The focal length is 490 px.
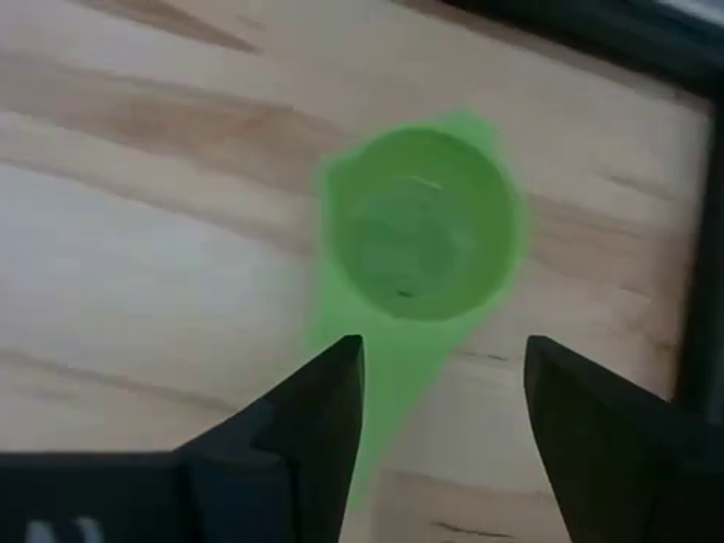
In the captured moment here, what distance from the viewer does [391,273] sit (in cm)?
17.9

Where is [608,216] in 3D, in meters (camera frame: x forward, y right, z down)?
(0.195, 0.102, -0.023)

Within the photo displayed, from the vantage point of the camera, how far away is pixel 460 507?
173 mm

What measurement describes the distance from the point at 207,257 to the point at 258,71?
2.93 inches

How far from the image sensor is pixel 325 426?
0.072 metres

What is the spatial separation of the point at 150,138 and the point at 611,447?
0.179 meters

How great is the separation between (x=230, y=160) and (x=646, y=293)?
6.80 inches

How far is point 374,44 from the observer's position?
0.648 feet

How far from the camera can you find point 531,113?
19.9 centimetres

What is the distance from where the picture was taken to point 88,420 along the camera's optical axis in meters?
0.169

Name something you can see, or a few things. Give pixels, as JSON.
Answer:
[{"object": "green cup", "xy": [421, 240]}]

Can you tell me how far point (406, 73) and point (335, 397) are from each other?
0.157 m

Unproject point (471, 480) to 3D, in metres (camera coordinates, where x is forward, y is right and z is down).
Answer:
(0.175, 0.040, 0.076)

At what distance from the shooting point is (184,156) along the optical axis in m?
0.185

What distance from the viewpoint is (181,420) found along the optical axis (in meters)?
0.171

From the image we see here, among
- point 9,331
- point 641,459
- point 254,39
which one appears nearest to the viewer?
point 641,459

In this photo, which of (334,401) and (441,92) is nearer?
(334,401)

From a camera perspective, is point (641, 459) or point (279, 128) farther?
point (279, 128)
